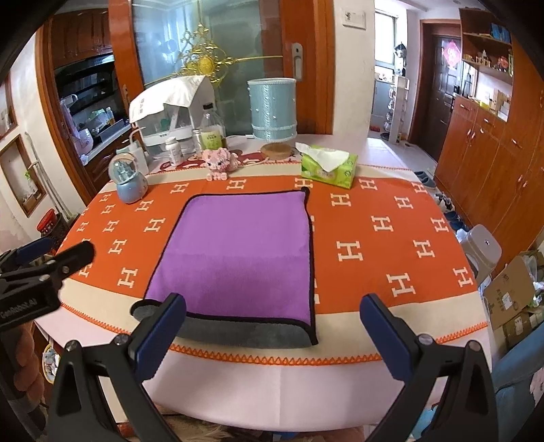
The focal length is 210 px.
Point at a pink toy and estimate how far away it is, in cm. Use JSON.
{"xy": [221, 162], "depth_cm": 52.9}
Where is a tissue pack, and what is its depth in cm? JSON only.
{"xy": [340, 177], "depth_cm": 47.6}
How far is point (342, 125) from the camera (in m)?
0.740
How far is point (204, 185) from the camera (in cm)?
55.0
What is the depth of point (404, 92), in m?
1.975
